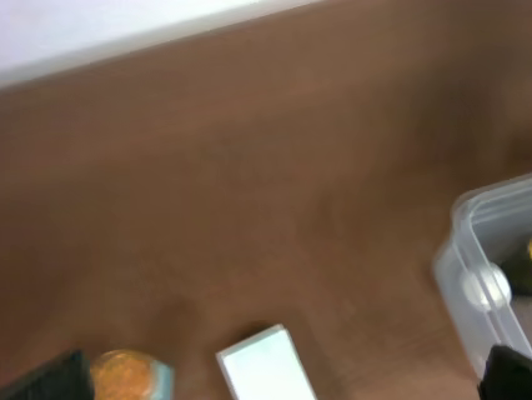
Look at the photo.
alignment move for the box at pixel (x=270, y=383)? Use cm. 1.4 to the left, then 15.6 down
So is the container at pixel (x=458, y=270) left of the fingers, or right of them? right
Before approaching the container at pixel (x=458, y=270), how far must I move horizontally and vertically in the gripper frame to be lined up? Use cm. 11.9 to the right, then 8.2 down
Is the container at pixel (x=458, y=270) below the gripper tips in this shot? no
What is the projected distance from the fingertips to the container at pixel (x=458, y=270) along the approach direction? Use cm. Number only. 17.2
